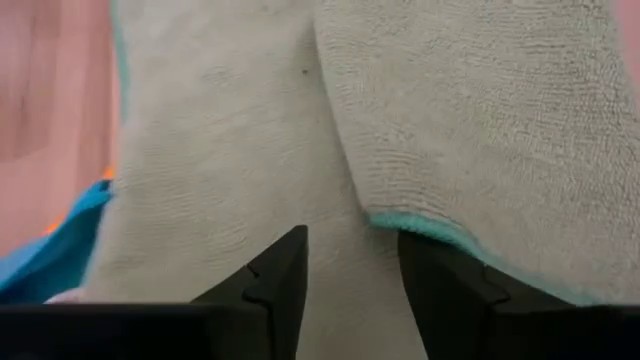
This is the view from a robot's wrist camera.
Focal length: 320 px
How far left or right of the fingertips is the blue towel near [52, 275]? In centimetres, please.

13.8 cm to the left.

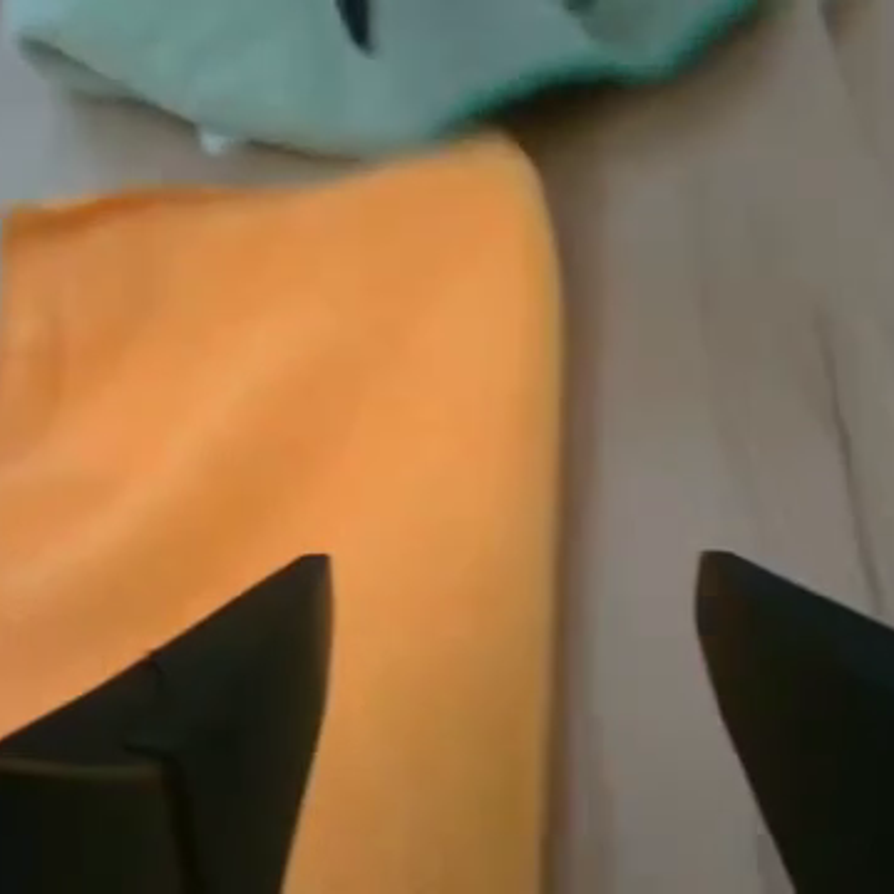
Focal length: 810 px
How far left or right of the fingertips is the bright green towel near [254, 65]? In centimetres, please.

8.0 cm to the left.

